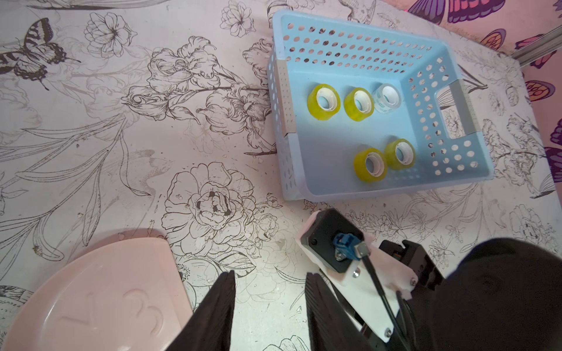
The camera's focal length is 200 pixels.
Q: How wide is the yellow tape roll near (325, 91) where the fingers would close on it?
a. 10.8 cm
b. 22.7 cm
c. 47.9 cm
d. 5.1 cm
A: d. 5.1 cm
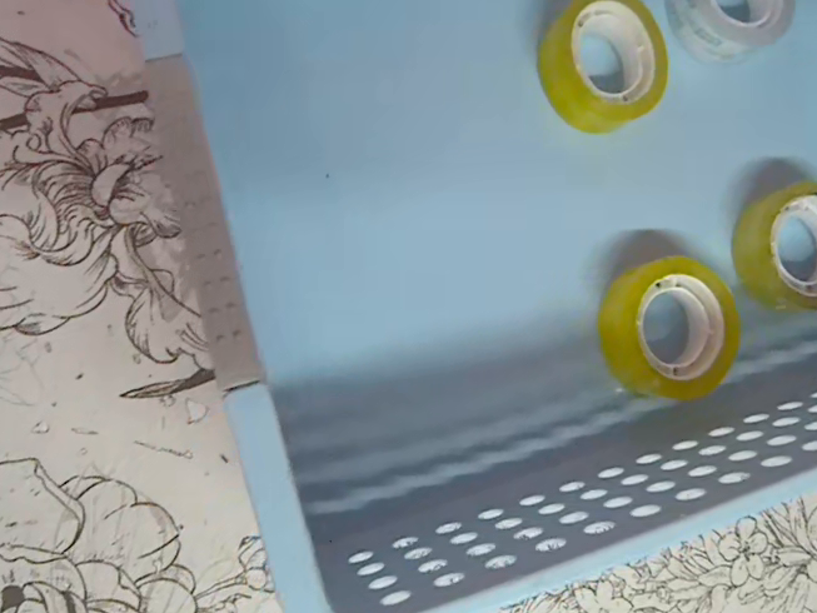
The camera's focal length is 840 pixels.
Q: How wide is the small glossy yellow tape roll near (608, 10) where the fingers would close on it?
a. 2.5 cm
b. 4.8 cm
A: b. 4.8 cm
